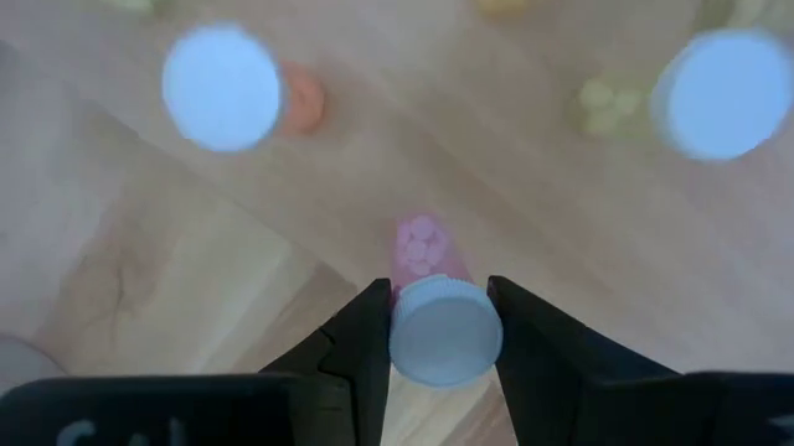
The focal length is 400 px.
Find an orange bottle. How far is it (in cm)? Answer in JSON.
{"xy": [223, 91], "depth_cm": 8.8}
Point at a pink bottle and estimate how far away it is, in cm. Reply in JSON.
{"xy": [422, 248], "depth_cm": 12.2}
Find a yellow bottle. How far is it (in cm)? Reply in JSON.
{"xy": [722, 94], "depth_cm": 8.6}
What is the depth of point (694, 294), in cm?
16.3
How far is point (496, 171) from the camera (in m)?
0.153
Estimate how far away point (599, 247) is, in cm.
15.9
